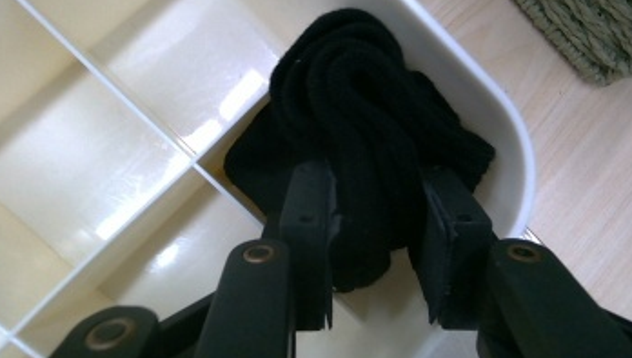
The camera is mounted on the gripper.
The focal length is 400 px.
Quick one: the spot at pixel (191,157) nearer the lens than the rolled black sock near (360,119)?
no
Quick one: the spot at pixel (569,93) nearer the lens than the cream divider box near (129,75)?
no
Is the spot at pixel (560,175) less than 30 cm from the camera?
yes
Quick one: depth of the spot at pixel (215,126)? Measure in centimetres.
about 15.0 cm
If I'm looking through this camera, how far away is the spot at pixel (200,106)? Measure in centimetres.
about 14.9 cm
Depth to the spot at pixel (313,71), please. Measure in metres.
about 0.078 m
